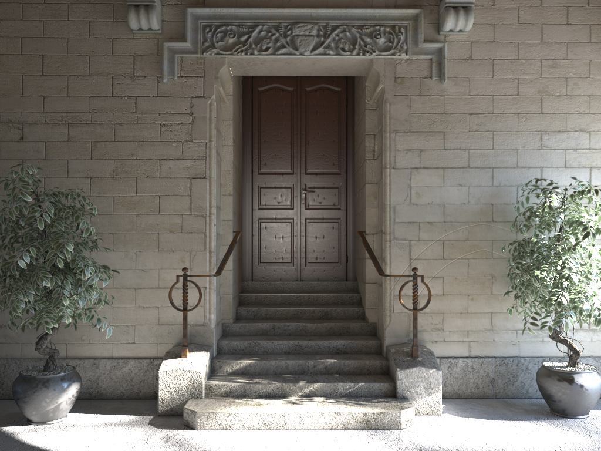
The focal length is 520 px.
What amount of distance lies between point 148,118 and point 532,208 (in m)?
2.82

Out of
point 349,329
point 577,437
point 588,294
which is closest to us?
point 577,437

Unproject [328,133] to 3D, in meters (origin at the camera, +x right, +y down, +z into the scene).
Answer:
(0.27, -1.14, 5.08)

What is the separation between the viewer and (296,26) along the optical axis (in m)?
3.85

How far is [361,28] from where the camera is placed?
12.7 ft

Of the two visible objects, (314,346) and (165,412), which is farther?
(314,346)

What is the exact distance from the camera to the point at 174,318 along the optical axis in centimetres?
386

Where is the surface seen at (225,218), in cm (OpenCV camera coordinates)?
(-61, -26, 426)

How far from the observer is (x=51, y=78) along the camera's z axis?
3860mm

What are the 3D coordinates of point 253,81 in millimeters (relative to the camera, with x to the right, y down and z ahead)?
(-455, -1641, 5070)

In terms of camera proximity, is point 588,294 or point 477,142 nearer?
point 588,294

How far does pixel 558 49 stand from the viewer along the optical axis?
3.90 meters

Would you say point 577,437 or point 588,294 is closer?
point 577,437

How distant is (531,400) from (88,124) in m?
3.84

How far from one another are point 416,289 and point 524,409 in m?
1.12

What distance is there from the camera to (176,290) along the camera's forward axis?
3858 mm

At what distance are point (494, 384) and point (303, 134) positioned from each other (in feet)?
9.26

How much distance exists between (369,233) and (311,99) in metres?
1.63

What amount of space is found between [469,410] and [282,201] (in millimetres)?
2545

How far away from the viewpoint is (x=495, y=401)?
3.77 m

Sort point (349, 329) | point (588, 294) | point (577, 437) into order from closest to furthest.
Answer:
point (577, 437)
point (588, 294)
point (349, 329)

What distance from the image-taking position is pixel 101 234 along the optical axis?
386cm

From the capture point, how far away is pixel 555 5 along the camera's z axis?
12.8 ft
